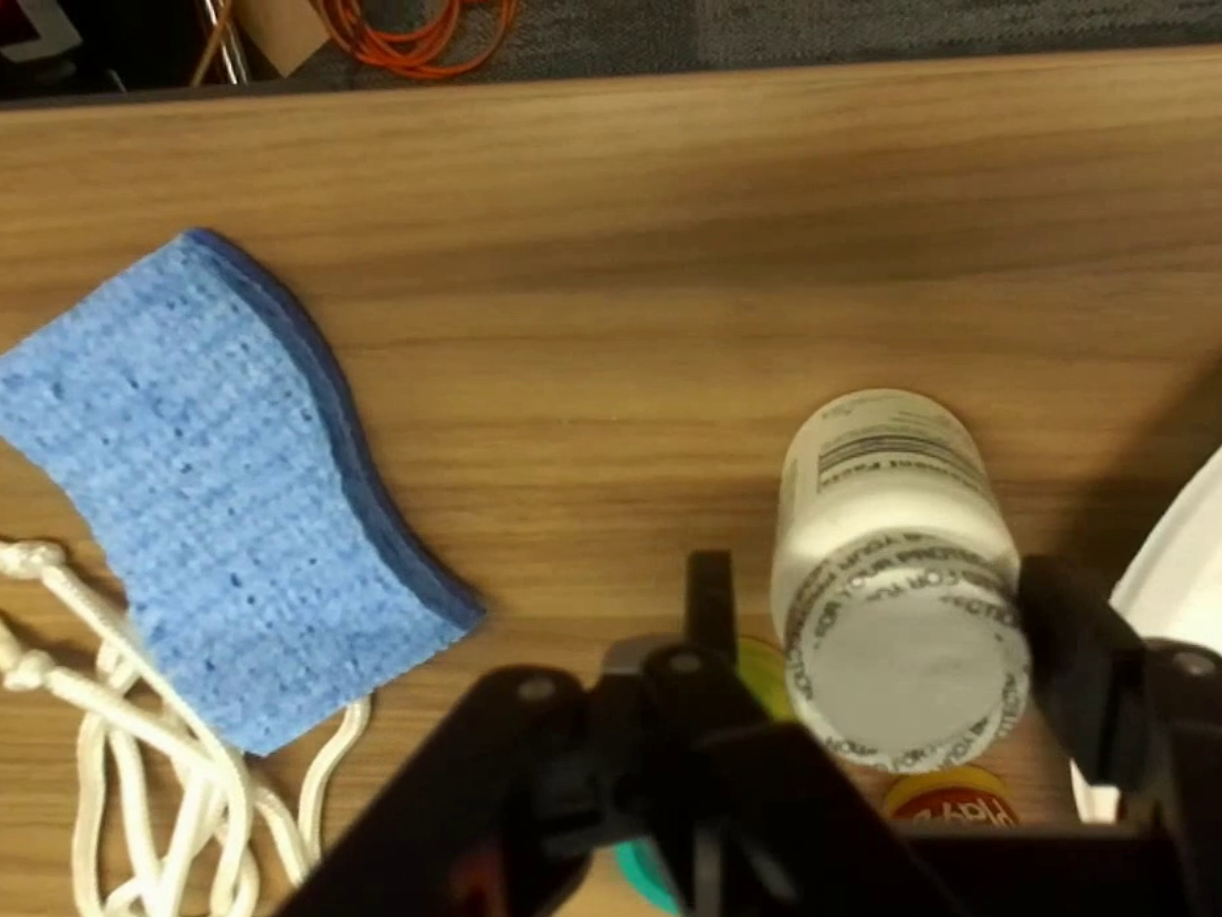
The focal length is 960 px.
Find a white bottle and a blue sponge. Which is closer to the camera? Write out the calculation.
White bottle: pixel (894, 576), depth ≈ 15.0 cm
Blue sponge: pixel (170, 402), depth ≈ 21.2 cm
Comparison: 15.0 < 21.2
Closer: white bottle
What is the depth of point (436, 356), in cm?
22.6
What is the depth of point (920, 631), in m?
0.15
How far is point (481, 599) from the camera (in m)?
0.25
